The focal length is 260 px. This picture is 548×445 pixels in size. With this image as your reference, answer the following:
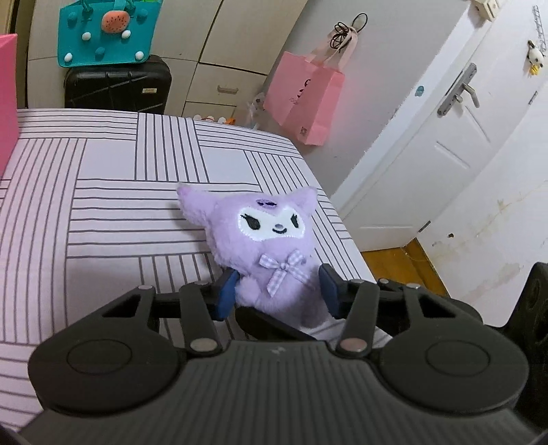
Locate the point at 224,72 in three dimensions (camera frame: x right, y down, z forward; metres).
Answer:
(-0.210, -0.575, 0.923)

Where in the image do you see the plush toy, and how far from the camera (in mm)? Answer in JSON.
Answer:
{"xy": [264, 239], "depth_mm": 144}

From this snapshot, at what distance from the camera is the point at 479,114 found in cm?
69.0

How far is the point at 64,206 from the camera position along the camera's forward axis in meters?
0.142

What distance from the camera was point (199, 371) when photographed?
0.148 feet

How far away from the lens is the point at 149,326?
0.216ft

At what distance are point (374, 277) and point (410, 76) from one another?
0.975m

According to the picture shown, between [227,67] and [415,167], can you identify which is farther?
[227,67]

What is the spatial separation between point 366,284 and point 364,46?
2.613 ft

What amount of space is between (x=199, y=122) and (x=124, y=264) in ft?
0.676

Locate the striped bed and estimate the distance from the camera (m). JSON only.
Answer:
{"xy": [102, 205], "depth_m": 0.161}

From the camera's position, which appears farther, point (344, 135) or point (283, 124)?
point (283, 124)

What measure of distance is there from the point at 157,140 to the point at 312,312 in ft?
0.708

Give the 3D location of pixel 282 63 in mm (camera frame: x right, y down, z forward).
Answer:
(24, -543, 817)

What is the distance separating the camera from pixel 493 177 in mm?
1025

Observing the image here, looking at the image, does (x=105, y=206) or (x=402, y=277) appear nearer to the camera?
(x=105, y=206)

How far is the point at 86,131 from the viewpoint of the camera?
19.6 centimetres

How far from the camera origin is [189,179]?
0.220 metres

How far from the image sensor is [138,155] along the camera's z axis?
210mm
